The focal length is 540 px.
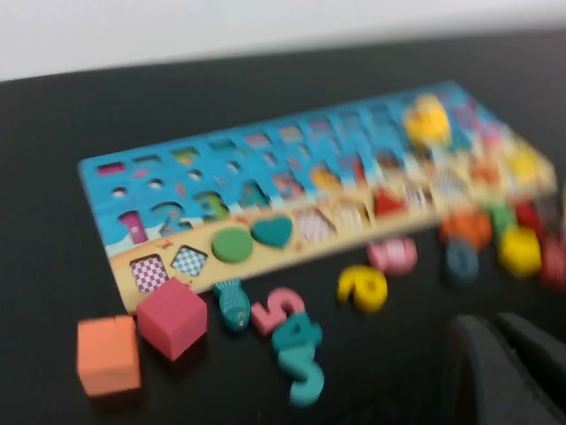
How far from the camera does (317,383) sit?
37.0cm

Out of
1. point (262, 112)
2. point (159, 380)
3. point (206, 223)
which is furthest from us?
point (262, 112)

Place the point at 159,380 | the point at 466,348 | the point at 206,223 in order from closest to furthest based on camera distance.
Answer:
the point at 466,348
the point at 159,380
the point at 206,223

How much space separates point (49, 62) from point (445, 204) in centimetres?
44.3

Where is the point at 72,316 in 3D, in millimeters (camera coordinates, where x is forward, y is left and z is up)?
(402, 158, -73)

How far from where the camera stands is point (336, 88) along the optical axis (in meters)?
0.64

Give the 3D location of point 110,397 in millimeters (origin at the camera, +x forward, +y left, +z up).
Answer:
(357, 115, -119)

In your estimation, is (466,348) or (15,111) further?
(15,111)

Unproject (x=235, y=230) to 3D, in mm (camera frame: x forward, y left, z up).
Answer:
(460, 42, -11)

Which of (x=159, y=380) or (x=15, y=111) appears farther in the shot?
(x=15, y=111)

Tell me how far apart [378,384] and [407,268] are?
0.11m

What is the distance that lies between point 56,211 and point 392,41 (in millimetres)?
503

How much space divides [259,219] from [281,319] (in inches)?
4.24

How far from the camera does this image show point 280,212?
1.584 feet

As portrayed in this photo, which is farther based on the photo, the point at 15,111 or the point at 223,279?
the point at 15,111

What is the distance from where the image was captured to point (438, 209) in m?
0.51

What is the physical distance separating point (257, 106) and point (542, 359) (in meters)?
0.53

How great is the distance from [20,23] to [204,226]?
294 millimetres

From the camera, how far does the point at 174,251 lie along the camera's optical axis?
0.44 m

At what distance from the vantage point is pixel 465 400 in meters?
0.10

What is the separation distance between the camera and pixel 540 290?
0.46m

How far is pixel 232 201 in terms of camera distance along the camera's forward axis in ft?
1.60

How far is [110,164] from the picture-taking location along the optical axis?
0.51m
